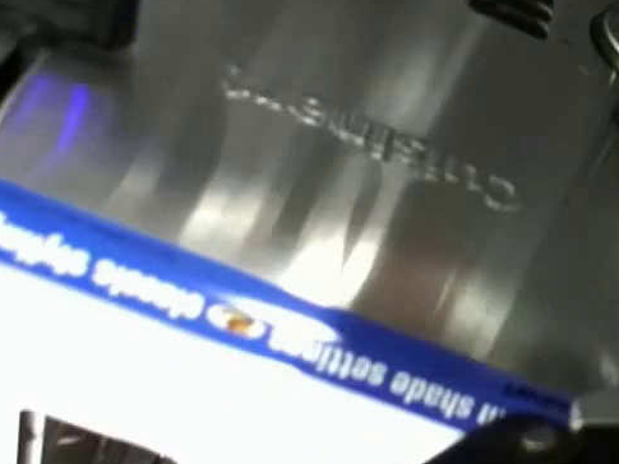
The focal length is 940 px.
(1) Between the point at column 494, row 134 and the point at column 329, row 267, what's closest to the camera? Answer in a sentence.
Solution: For the point at column 494, row 134 versus the point at column 329, row 267, closer to the camera is the point at column 329, row 267.
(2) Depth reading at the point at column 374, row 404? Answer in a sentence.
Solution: The point at column 374, row 404 is at a depth of 0.189 m.
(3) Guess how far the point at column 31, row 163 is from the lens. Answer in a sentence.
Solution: From where the picture was taken, the point at column 31, row 163 is about 0.189 m away.
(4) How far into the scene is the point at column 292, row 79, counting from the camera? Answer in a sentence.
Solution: Judging by eye, the point at column 292, row 79 is 0.213 m from the camera.
